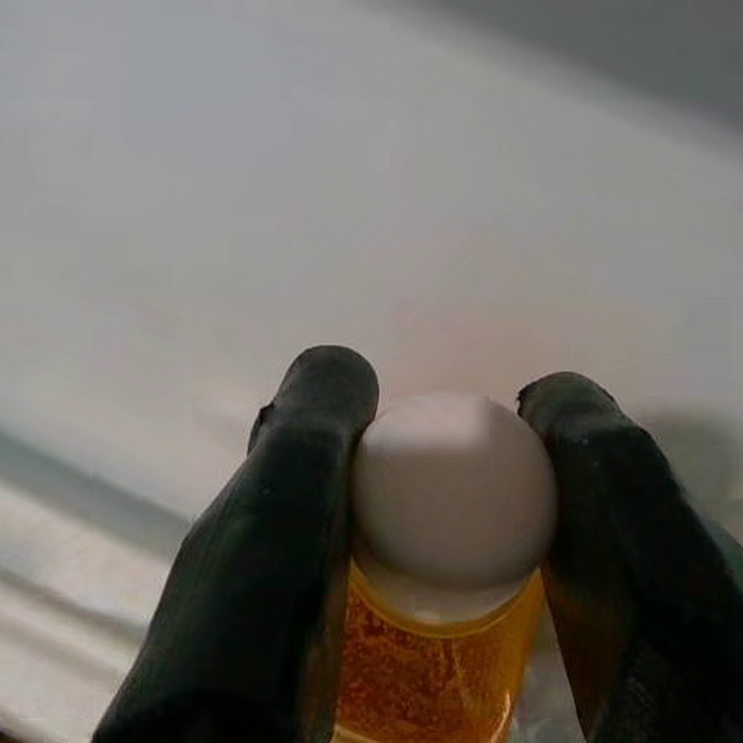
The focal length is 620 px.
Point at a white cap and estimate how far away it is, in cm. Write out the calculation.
Position in the image: (454, 479)
Opposite edges: (454, 393), (454, 621)
Span in the image = 621 − 393 = 228 px
True span ≈ 3.1 cm
Distance = focal length × true span / span in the image = 620 × 3.1 / 228 = 8.4 cm
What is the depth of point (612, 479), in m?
0.069
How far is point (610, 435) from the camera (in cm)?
7.5
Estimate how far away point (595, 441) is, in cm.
7.4
